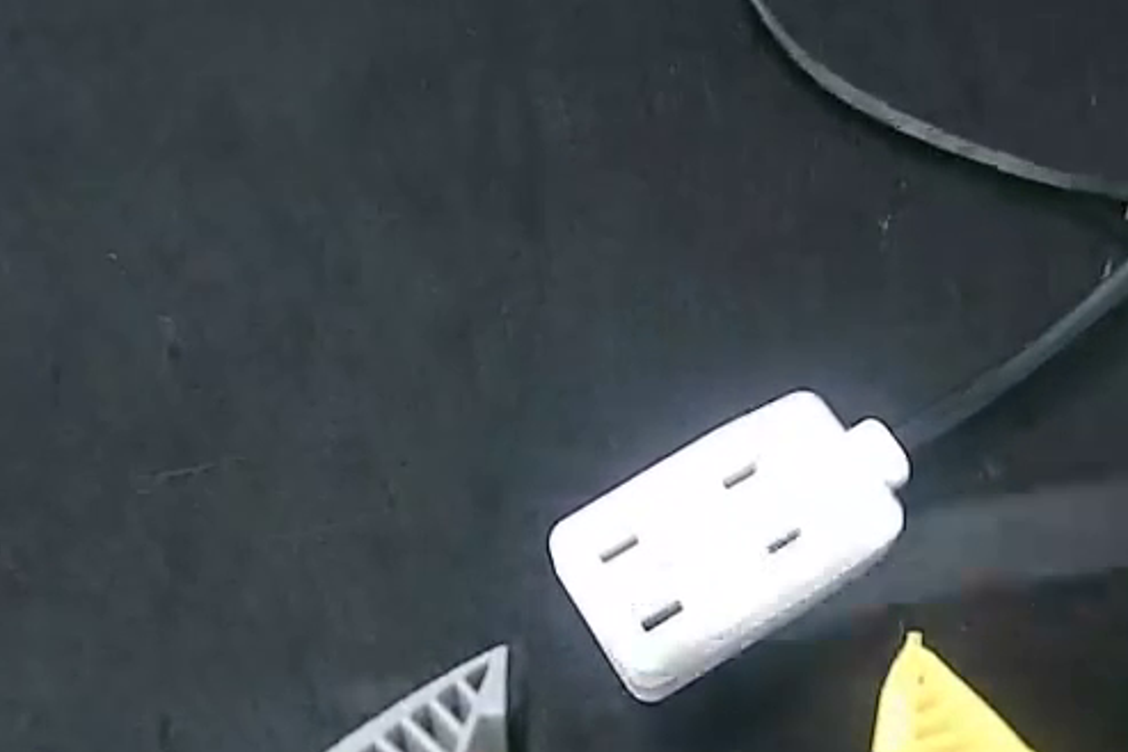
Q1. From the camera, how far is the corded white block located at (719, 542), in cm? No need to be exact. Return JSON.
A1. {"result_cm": 16}

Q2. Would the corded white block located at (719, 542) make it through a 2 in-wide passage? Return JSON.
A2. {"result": true}

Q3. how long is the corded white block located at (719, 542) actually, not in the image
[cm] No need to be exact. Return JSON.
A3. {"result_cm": 6}

